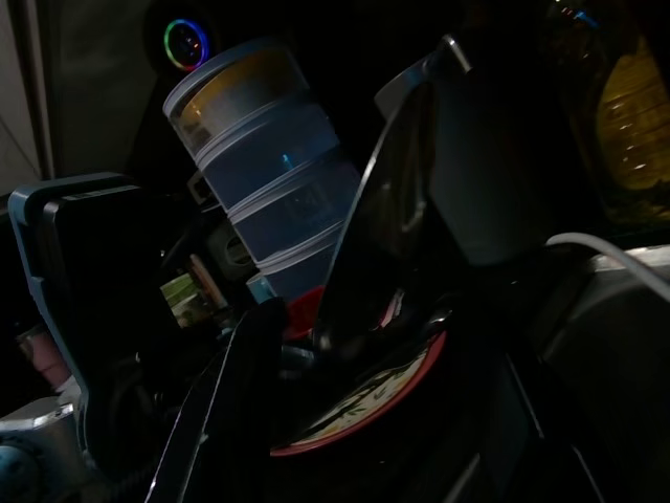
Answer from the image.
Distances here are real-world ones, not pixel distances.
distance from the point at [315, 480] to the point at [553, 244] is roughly 13in
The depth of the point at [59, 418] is 8in.
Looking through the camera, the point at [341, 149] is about 24in away.
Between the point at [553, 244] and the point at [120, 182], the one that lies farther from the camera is the point at [553, 244].
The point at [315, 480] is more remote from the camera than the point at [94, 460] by 4in.
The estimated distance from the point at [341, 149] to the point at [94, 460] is 20in.
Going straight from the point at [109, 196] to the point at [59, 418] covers 5in.
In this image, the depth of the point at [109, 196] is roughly 7in.
